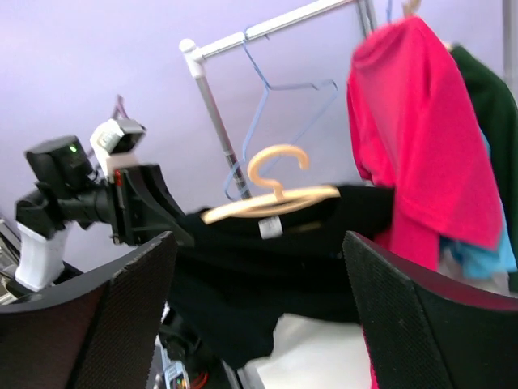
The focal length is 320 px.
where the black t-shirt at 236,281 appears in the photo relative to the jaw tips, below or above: below
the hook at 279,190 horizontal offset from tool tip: 23 mm right
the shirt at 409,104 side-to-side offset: 179 mm right
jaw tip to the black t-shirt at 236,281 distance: 351 mm
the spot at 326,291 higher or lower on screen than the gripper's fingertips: lower
